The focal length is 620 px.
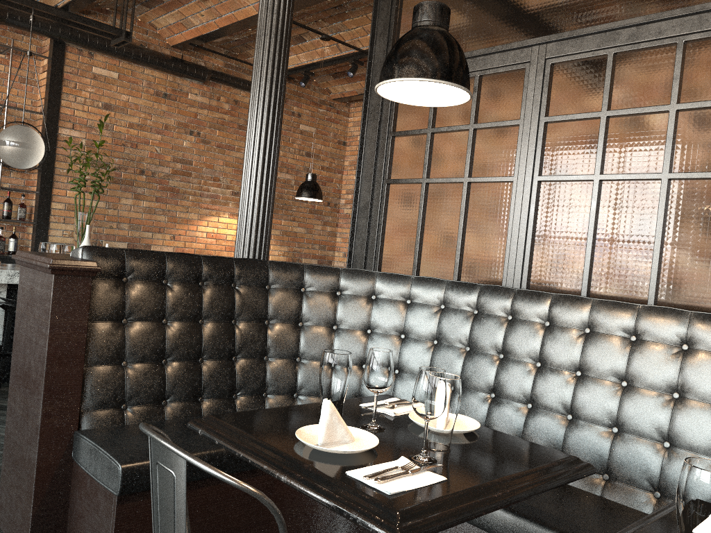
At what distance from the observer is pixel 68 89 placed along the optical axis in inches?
257

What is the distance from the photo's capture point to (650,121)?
2.77 meters

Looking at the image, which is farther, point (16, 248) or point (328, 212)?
point (328, 212)

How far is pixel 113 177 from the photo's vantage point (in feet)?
22.8

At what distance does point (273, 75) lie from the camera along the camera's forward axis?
11.5 ft

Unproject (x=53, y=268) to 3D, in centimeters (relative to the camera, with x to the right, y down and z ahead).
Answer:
(-110, 1, 224)

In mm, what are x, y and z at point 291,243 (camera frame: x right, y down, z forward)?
(-901, -320, 8729)

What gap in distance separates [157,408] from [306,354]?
0.76 meters

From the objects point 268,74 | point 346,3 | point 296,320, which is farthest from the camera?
point 346,3

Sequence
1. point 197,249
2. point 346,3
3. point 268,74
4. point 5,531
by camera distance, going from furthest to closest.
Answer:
point 197,249
point 346,3
point 268,74
point 5,531

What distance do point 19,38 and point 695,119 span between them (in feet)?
21.6

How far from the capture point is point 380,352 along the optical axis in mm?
1854

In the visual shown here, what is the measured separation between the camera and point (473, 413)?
2696mm

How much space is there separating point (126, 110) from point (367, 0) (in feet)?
9.93

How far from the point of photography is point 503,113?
11.0 feet

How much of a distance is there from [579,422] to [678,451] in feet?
1.18

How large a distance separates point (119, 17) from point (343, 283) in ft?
17.4

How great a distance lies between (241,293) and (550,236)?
1560 millimetres

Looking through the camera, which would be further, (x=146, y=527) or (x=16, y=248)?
(x=16, y=248)

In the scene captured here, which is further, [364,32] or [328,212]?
[328,212]

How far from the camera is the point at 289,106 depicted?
27.9 ft

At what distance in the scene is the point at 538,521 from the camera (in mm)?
1944

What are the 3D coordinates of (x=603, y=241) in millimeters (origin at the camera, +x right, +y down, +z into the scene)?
(1168, -119, 2896)
